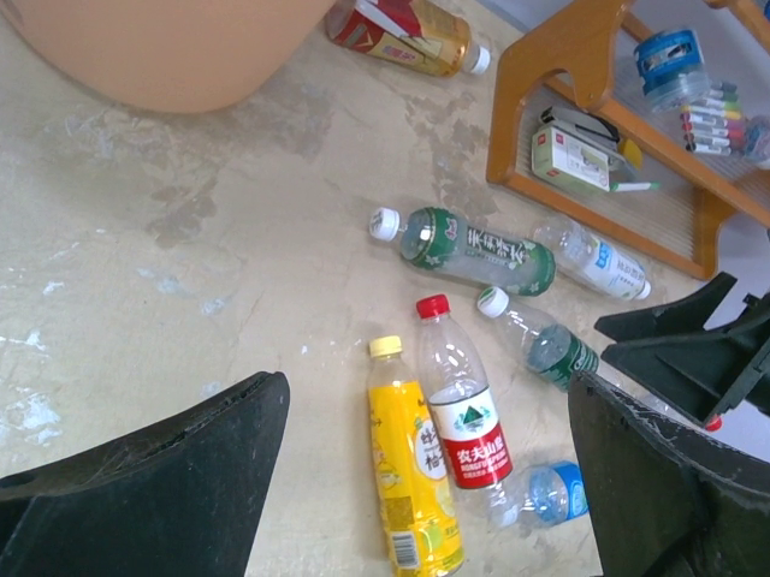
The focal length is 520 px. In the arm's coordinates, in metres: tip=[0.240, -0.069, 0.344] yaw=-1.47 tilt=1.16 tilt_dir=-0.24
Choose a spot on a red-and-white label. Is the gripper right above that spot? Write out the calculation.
Red-and-white label: at (472, 435)
Spot straight below the gripper: (185, 388)
Gap right in the image ~ 0.246 m
Gap up in the image ~ -0.042 m
Image right, in the arm's axes = (cos(yaw), sin(yaw)) = (cos(-1.47), sin(-1.47)) = (0.101, -0.995)
Image up, in the arm's axes = (-sin(yaw), cos(yaw)) = (0.995, 0.101)
Move = gap right * image right + gap up * image up = 0.246 * (0.101, -0.995) + (-0.042) * (0.995, 0.101) = (-0.017, -0.249) m
Goal = tip + move = (0.240, -0.069) + (-0.017, -0.249) = (0.223, -0.318) m
Distance to move = sqrt((-0.017)**2 + (-0.249)**2) = 0.250 m
Lined up (within 0.02 m)? 0.250 >= 0.02, so no
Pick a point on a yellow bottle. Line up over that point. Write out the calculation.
Yellow bottle: at (418, 511)
Spot straight below the gripper: (185, 388)
Gap right in the image ~ 0.182 m
Gap up in the image ~ -0.104 m
Image right, in the arm's axes = (cos(yaw), sin(yaw)) = (cos(-1.47), sin(-1.47)) = (0.101, -0.995)
Image up, in the arm's axes = (-sin(yaw), cos(yaw)) = (0.995, 0.101)
Move = gap right * image right + gap up * image up = 0.182 * (0.101, -0.995) + (-0.104) * (0.995, 0.101) = (-0.085, -0.192) m
Goal = tip + move = (0.240, -0.069) + (-0.085, -0.192) = (0.155, -0.261) m
Distance to move = sqrt((-0.085)**2 + (-0.192)**2) = 0.210 m
Already lined up (within 0.02 m)? 0.210 >= 0.02, so no
